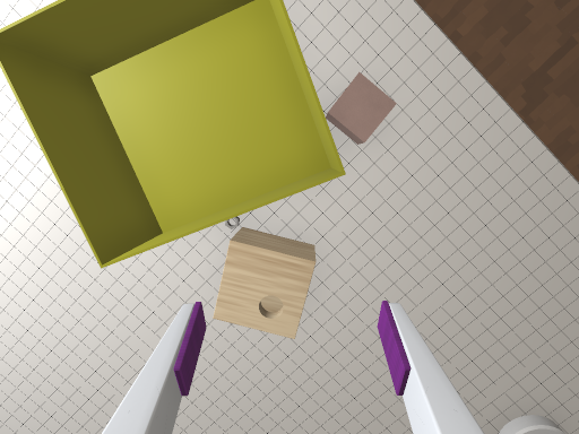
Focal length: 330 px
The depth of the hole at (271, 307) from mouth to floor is 16 millimeters.
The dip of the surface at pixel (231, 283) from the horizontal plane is 0 deg.
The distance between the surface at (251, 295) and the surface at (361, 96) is 240 millimeters.
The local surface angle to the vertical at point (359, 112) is 90 deg.
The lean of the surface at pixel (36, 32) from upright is 0 deg.
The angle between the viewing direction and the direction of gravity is 11 deg.
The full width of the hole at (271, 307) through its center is 27 millimeters.
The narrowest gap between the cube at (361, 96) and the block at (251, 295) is 134 millimeters.
